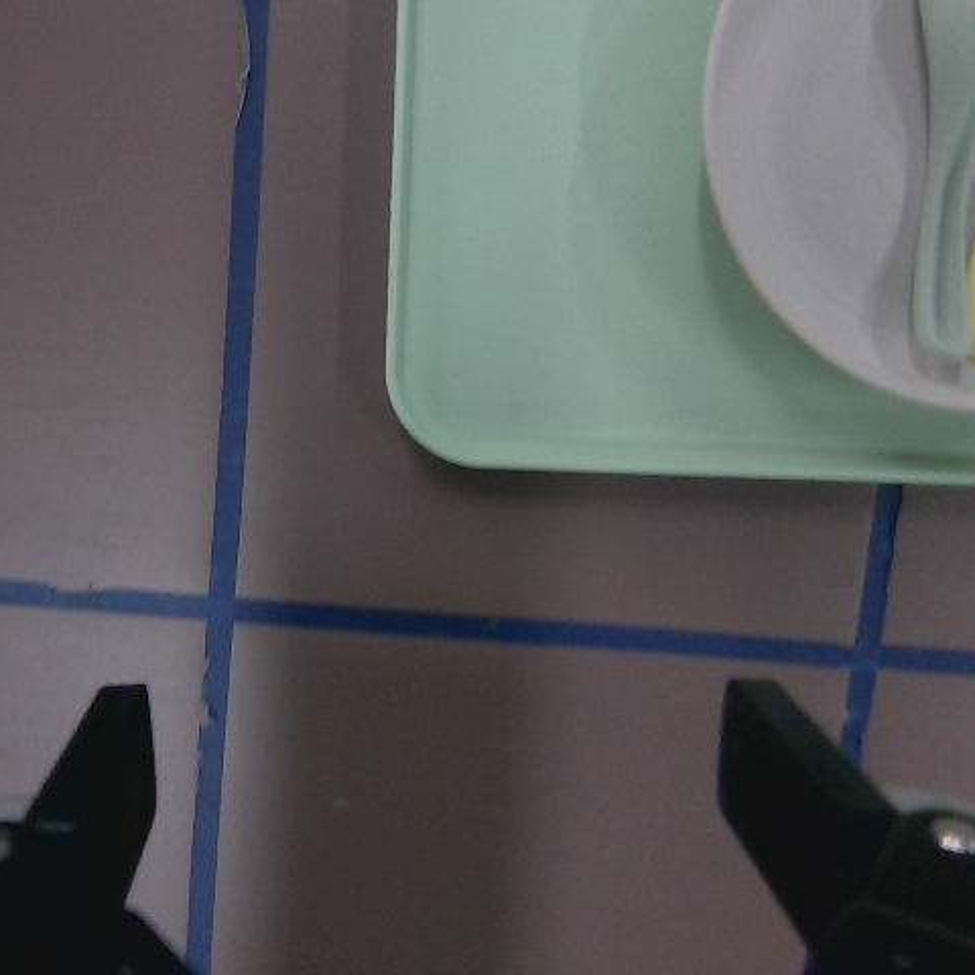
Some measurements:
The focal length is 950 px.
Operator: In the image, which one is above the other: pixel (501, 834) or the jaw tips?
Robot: the jaw tips
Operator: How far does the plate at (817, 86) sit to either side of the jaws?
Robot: 13.9 centimetres right
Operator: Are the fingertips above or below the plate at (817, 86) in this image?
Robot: below
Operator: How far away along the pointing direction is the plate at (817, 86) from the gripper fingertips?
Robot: ~20.2 centimetres
